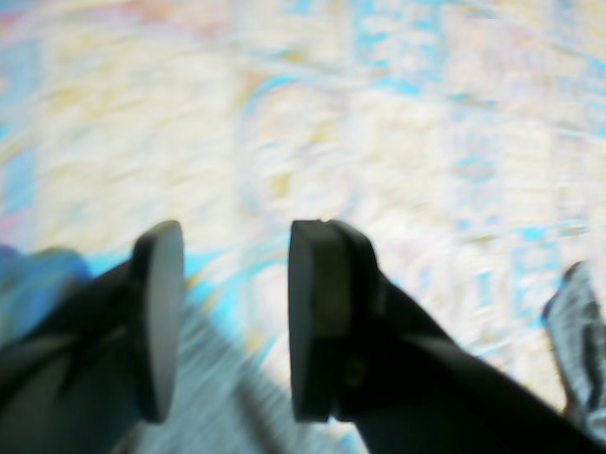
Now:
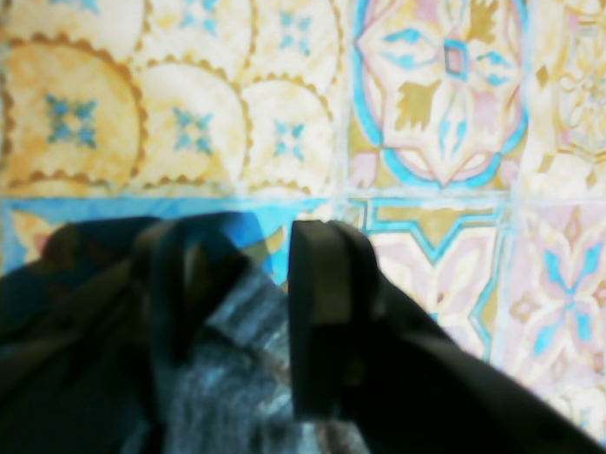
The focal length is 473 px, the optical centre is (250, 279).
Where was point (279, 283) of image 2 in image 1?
[205, 300]
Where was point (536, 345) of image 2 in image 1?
hidden
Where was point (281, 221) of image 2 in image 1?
[203, 262]
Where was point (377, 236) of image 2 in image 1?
[266, 268]
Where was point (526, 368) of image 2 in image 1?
hidden
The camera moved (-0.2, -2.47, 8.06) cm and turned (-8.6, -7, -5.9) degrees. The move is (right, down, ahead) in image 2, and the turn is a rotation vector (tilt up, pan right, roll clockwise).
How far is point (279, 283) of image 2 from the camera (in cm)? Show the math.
In image 1: (205, 300)
Lens distortion: small
Without the rotation = (205, 300) rotated by (8.6, 7, 5.9) degrees = (265, 227)
Disparity in y = 227 − 283 = -56 px
Pixels from centre = 227 − 279 = -52 px
Depth = (focal length × move down − pixels from centre × move ahead) / disparity = (473 × (-2.47) − (-52) × 8.06) / (-56) = (-1168.31 − (-419.12)) / (-56) = -749.19 / (-56) = 13.4 cm
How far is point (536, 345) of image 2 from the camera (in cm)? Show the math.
In image 1: hidden, so can't triangulate
Depth by eye ≈ 20.5 cm
